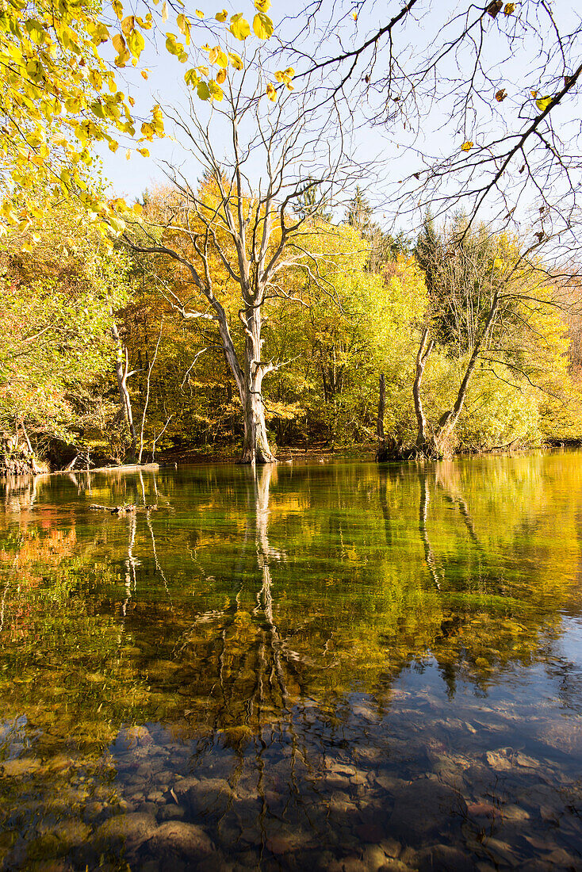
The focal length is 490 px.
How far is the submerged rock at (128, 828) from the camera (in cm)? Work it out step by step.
Edge pixels: (96, 831), (153, 831)
True size ≈ 15.3 cm
Apparent size = 153 - 96 = 57 px
Depth = focal length * true size / apparent size = 490 * 15.3 / 57 = 131.5 cm
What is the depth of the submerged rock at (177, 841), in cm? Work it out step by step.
Edge pixels: (148, 839), (214, 850)
True size ≈ 17.3 cm
Apparent size = sqrt((214 - 148)^2 + (850 - 839)^2) = 67 px
Depth = focal length * true size / apparent size = 490 * 17.3 / 67 = 126.5 cm
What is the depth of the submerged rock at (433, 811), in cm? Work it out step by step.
Edge pixels: (392, 812), (467, 812)
True size ≈ 20.5 cm
Apparent size = 467 - 392 = 75 px
Depth = focal length * true size / apparent size = 490 * 20.5 / 75 = 133.9 cm
